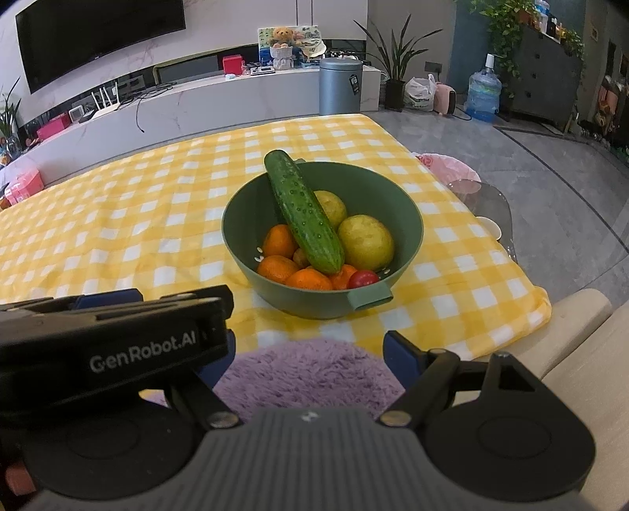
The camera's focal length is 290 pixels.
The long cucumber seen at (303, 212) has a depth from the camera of eleven inches.
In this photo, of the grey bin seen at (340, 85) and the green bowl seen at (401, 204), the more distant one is the grey bin.
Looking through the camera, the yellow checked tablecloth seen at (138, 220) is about sixteen inches away.
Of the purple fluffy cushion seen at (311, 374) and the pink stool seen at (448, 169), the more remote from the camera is the pink stool.
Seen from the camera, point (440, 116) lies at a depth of seventy-one inches.
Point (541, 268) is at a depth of thirty-four inches.
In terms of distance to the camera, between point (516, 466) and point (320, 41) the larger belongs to point (320, 41).
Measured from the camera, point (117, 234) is sixteen inches away.
